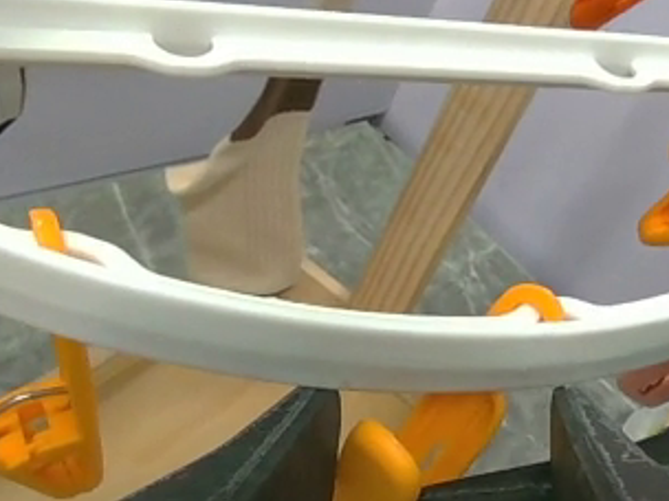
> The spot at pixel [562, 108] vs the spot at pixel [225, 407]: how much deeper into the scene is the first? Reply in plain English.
My estimate is 208 millimetres.
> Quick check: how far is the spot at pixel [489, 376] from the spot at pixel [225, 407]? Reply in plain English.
Just about 543 millimetres.
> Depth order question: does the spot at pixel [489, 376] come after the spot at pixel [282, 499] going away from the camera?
Yep
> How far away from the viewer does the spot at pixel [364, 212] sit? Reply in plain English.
About 896 millimetres.
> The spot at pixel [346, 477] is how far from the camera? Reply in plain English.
152 millimetres from the camera.
